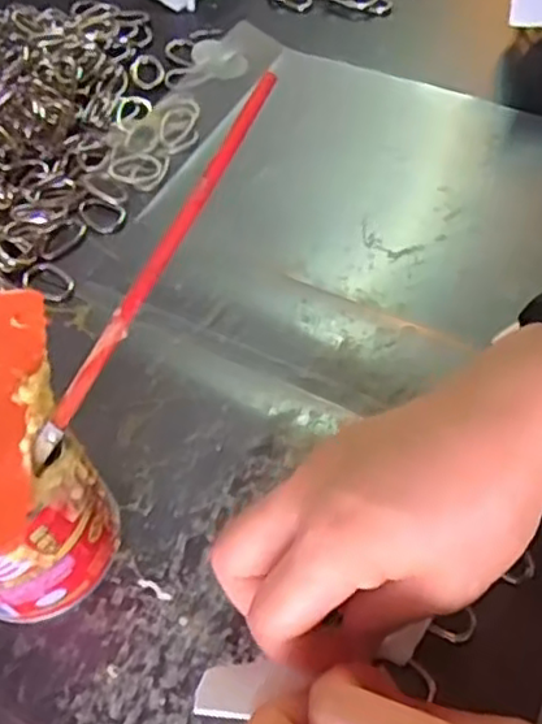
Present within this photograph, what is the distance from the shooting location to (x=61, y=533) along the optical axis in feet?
0.88

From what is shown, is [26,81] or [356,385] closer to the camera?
[356,385]

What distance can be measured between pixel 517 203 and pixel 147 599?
26.7 cm

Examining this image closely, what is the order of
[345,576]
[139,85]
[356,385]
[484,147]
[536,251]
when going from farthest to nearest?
[139,85], [484,147], [536,251], [356,385], [345,576]

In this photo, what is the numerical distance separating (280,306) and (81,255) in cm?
11.2

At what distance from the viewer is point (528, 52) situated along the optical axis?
0.47 m

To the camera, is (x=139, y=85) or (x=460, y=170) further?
(x=139, y=85)

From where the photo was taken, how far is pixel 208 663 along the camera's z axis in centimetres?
28.6

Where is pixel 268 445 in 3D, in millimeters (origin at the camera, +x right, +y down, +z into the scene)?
(-1, 35, 329)

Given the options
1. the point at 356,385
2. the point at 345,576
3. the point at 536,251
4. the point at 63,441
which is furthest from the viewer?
the point at 536,251

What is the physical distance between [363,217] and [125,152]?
0.14 metres

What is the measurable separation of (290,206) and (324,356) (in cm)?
10.1

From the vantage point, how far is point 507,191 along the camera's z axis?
0.41 meters

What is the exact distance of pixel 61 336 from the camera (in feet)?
1.24

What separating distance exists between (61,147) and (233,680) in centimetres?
31.0

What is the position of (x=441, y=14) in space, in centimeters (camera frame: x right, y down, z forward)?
(11.5, -23.4, 52.0)

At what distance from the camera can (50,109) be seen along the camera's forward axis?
45.4cm

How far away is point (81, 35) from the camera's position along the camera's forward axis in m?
0.50

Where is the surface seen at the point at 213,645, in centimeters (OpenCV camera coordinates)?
(-2.1, 10.4, 28.9)

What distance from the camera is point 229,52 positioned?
0.48 metres

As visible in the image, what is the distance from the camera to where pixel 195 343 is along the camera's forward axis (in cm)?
36.6

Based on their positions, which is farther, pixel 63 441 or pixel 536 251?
pixel 536 251

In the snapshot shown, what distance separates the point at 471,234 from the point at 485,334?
0.07 meters
